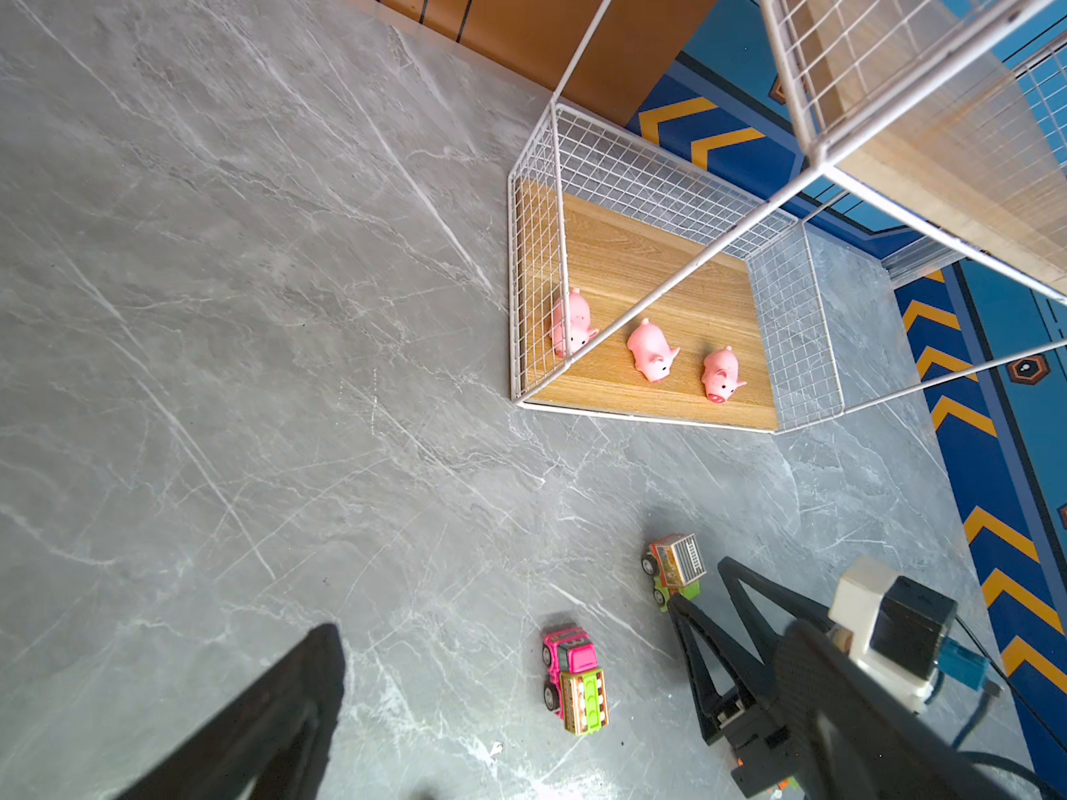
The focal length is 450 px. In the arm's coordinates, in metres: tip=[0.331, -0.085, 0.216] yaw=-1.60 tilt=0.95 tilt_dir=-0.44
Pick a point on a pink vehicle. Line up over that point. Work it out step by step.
Pink vehicle: pixel (574, 687)
Spot straight below the gripper: (386, 608)
Gap right in the image ~ 0.107 m
Gap up in the image ~ -0.042 m
Image right, in the arm's axes = (cos(yaw), sin(yaw)) = (cos(-1.60), sin(-1.60)) = (-0.029, -1.000)
Image up, in the arm's axes = (-sin(yaw), cos(yaw)) = (1.000, -0.029)
Move = gap right * image right + gap up * image up = 0.107 * (-0.029, -1.000) + (-0.042) * (1.000, -0.029) = (-0.045, -0.106) m
Goal = tip + move = (0.331, -0.085) + (-0.045, -0.106) = (0.286, -0.191) m
Distance to move = sqrt((-0.045)**2 + (-0.106)**2) = 0.115 m
Lined up to begin with (within 0.02 m)? 0.115 >= 0.02, so no
